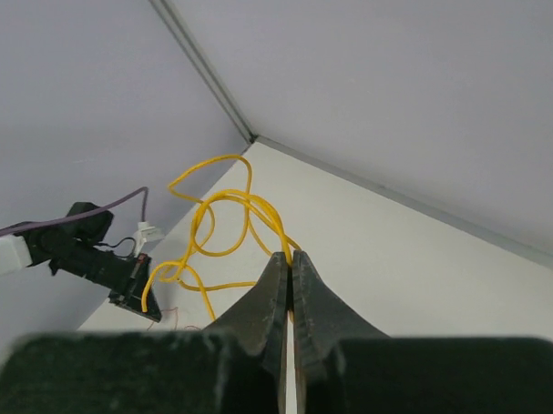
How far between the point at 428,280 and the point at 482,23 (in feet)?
1.245

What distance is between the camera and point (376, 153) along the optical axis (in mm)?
670

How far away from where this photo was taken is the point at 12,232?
0.571 metres

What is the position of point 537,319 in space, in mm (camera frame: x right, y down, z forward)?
(350, 151, 505)

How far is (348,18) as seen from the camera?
469 millimetres

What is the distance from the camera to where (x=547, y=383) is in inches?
1.15

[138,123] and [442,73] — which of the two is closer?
[442,73]

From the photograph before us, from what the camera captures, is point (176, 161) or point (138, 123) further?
point (176, 161)

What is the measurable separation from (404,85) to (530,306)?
0.347m

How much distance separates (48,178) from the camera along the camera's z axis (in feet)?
2.535

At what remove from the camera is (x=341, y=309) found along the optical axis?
88 millimetres

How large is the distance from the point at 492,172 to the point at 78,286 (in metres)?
0.859

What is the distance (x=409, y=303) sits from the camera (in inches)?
23.32

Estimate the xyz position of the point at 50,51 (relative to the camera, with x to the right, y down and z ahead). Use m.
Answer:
(-0.390, -0.270, 0.697)

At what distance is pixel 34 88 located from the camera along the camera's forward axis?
0.703m

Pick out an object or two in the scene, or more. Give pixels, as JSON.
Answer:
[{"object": "yellow cable", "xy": [212, 207]}]

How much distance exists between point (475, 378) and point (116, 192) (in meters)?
0.916

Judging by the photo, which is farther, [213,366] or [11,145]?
[11,145]
